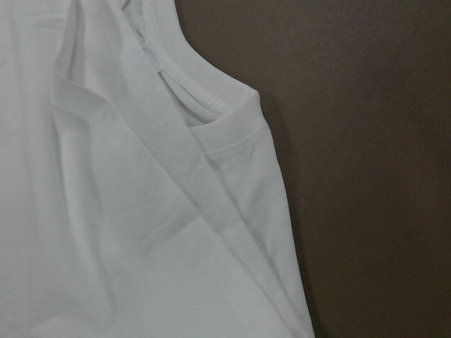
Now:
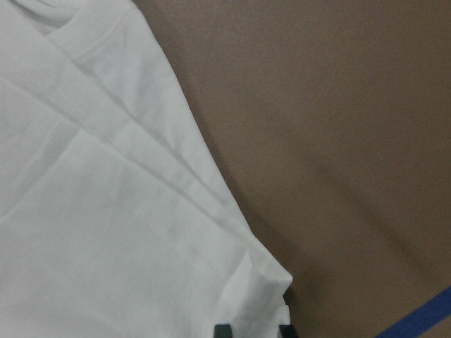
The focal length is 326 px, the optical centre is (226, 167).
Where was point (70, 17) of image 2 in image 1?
[212, 118]
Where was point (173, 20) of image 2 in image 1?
[295, 144]
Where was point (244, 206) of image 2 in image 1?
[316, 325]
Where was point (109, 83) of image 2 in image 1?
[230, 184]
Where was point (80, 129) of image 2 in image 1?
[200, 214]
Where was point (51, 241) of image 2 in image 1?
[160, 296]
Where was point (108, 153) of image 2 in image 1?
[217, 242]
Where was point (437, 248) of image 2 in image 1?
out of view
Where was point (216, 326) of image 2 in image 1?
out of view
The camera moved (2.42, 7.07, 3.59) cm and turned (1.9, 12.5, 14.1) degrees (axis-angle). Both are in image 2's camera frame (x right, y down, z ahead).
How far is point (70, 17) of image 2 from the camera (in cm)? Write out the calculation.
In image 1: (212, 118)
Lens distortion: small
Corrected for the turn = (212, 118) rotated by (-1.9, -12.5, -14.1) degrees = (129, 141)
Shift in y = 141 - 17 = 124 px
Pixels from centre = 141 - 167 = -26 px
Depth = (focal length · move down - pixels from centre · move ahead) / shift = (326 · 7.07 - (-26) · 3.59) / 124 = (2304.82 - (-93.34)) / 124 = 2398.16 / 124 = 19.3 cm
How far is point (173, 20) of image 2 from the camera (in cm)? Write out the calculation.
In image 1: (295, 144)
Lens distortion: small
Corrected for the turn = (295, 144) rotated by (-1.9, -12.5, -14.1) degrees = (217, 148)
Shift in y = 148 - 20 = 128 px
Pixels from centre = 148 - 167 = -19 px
Depth = (focal length · move down - pixels from centre · move ahead) / shift = (326 · 7.07 - (-19) · 3.59) / 128 = (2304.82 - (-68.21)) / 128 = 2373.03 / 128 = 18.5 cm
